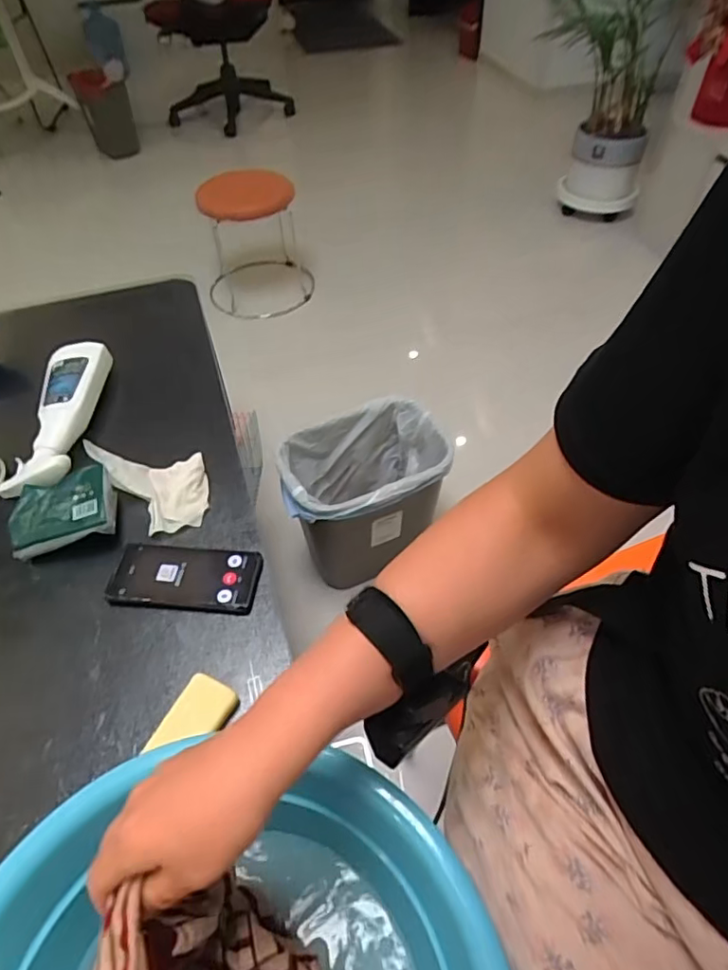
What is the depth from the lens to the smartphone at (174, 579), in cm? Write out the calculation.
Edge pixels: (112, 575), (258, 587)
Actual size across the line of sight ≈ 16.7 cm
Apparent size = √((258 - 112)² + (587 - 575)²) = 146 px
Focal length ≈ 570 px
Depth = focal length · actual size / apparent size = 570 · 16.7 / 146 = 65.2 cm
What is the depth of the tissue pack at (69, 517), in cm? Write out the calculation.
Edge pixels: (8, 527), (116, 494)
Actual size across the line of sight ≈ 13.6 cm
Apparent size = √((116 - 8)² + (527 - 494)²) = 113 px
Depth = focal length · actual size / apparent size = 570 · 13.6 / 113 = 68.6 cm
